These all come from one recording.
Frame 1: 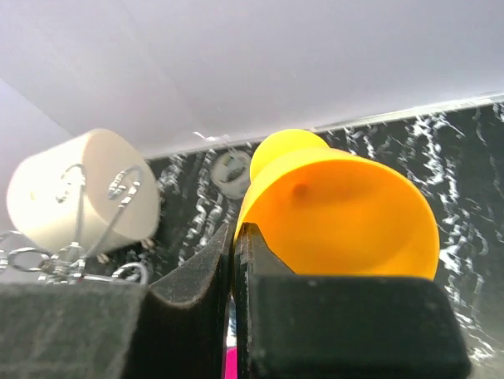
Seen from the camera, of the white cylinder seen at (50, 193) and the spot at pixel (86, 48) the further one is the spot at pixel (86, 48).
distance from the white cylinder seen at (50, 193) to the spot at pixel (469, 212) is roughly 692 mm
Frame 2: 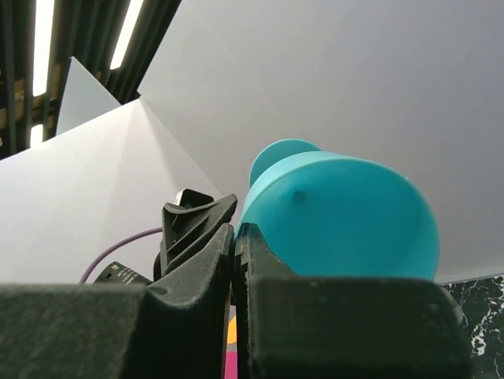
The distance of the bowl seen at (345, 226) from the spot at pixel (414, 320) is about 150 mm.
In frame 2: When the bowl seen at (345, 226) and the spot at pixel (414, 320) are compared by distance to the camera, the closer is the spot at pixel (414, 320).
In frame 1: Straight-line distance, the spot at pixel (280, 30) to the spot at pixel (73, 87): 512 mm.
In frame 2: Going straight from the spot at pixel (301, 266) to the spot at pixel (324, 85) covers 648 mm.
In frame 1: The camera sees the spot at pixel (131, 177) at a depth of 696 mm.
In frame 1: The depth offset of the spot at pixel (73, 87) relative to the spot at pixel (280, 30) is 199 mm.
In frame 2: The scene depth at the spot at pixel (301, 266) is 180 mm.
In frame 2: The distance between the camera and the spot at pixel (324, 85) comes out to 747 mm.
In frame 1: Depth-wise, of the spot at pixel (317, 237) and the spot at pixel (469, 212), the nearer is the spot at pixel (317, 237).
